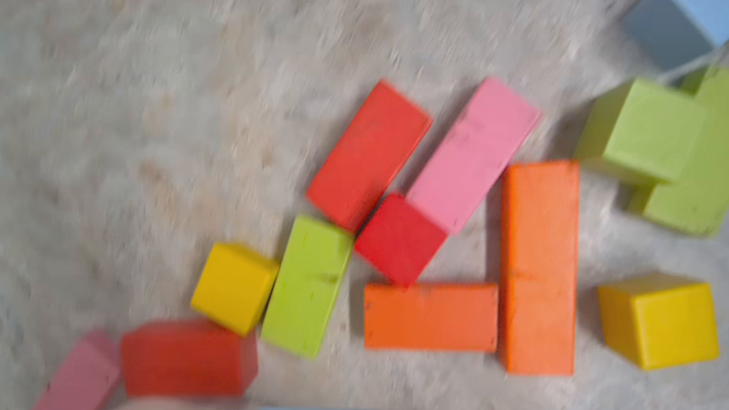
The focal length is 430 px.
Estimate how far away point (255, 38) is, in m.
0.206
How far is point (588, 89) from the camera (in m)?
0.190
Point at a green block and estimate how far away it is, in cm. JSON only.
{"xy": [313, 263], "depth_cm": 20.1}
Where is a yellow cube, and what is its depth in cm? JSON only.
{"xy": [659, 323], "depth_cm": 17.2}
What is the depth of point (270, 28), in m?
0.205
